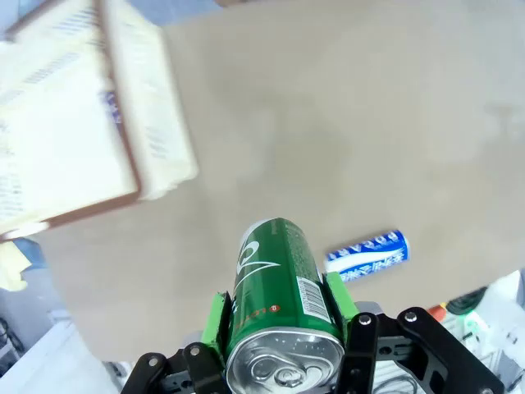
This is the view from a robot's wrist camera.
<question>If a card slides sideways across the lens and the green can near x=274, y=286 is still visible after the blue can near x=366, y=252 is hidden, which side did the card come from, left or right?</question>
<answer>Right</answer>
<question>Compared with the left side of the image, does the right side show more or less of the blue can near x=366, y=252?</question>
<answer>More</answer>
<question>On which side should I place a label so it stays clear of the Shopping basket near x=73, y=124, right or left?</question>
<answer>Right</answer>
